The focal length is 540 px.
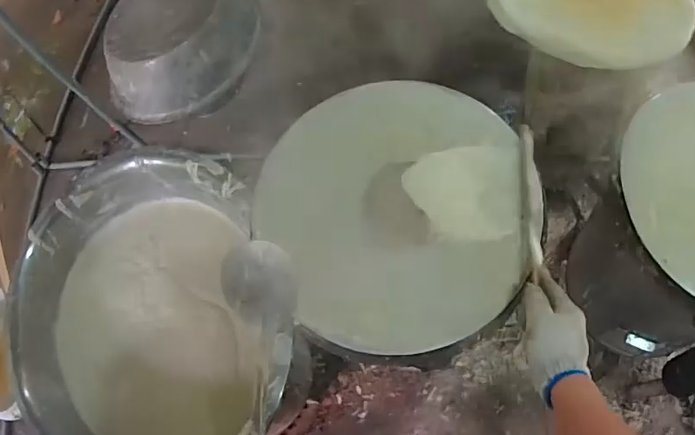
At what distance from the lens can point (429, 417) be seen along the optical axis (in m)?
1.356

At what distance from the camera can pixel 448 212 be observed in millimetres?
689

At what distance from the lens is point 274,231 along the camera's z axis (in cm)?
73.1

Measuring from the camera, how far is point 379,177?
0.719 m

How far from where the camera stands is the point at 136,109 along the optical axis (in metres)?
1.499

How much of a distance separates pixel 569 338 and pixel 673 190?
283mm

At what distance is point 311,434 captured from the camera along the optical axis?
53.95 inches

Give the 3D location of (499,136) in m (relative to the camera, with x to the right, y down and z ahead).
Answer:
(0.210, -0.115, 0.721)

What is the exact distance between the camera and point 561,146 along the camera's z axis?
1228 mm

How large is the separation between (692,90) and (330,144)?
0.550m

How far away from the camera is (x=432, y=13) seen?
2024 mm

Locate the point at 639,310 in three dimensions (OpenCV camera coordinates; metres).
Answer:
(0.555, 0.186, 0.912)

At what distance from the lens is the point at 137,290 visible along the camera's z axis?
91.4 centimetres

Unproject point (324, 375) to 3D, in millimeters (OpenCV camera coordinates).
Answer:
(-81, 427, 1440)
